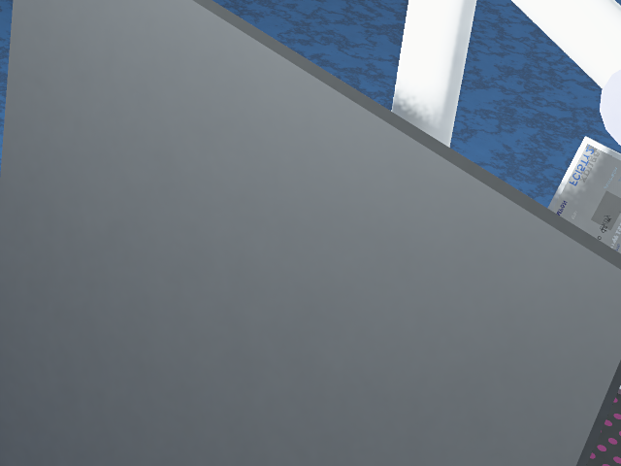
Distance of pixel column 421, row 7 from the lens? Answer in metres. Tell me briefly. Roughly 1.45 metres from the viewpoint.
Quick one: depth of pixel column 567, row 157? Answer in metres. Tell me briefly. Maybe 4.08 metres.
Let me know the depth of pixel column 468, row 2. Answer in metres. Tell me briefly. Approximately 1.44 metres.
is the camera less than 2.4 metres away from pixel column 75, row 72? Yes
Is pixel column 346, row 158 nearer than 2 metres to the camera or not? Yes
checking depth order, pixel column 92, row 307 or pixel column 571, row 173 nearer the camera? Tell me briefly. Pixel column 92, row 307, it seems.
